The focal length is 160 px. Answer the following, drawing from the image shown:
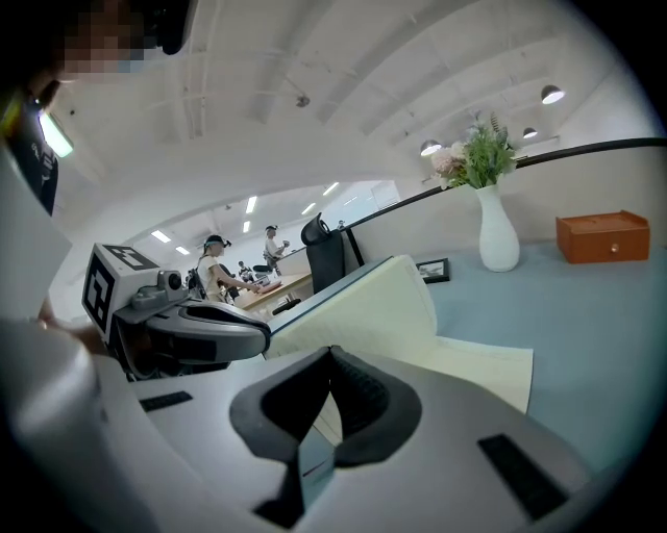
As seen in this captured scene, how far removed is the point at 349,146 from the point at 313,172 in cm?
133.6

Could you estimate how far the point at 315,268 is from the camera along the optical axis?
1136 mm

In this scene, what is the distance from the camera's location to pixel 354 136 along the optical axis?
3117 millimetres

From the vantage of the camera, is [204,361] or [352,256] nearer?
[204,361]

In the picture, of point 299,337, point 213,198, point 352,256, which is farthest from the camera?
point 213,198

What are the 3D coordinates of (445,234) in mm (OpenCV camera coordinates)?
(449, -143, 540)

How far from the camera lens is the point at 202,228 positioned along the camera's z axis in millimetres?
3747

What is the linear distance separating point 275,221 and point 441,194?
4906 mm

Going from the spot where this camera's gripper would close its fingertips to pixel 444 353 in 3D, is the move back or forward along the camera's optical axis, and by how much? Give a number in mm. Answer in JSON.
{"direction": "forward", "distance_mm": 67}

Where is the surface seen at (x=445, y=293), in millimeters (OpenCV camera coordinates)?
(261, 52, 317)

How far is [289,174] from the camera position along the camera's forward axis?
2.38m

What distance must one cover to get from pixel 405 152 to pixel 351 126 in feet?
6.43

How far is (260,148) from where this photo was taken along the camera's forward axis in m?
2.11

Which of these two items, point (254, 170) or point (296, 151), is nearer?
point (254, 170)

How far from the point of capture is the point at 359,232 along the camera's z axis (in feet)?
2.95

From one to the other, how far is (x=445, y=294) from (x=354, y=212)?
520.1 cm

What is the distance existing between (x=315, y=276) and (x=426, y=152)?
3.81 metres

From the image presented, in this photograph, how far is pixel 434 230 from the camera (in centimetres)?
57.1

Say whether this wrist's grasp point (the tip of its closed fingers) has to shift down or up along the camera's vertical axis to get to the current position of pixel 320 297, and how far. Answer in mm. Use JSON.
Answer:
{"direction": "down", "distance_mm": 59}

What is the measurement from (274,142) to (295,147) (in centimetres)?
39.1

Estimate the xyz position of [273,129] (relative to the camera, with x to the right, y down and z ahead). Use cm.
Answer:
(-106.7, -256.0, 219.1)

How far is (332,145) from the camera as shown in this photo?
2.82 m

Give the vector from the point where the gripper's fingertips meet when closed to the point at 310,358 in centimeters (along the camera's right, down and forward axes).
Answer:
(-0.7, 0.0, -1.9)

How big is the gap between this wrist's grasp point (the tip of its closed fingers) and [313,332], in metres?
0.04

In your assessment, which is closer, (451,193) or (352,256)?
(451,193)

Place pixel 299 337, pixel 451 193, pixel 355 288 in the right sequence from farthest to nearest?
pixel 451 193
pixel 355 288
pixel 299 337

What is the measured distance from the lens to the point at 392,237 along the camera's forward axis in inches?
29.24
